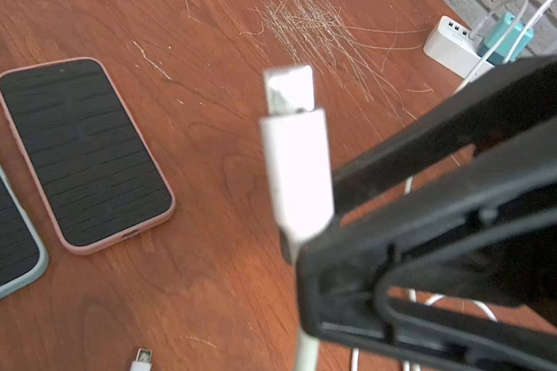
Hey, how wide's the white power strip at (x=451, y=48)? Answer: Somewhere near 69 millimeters.
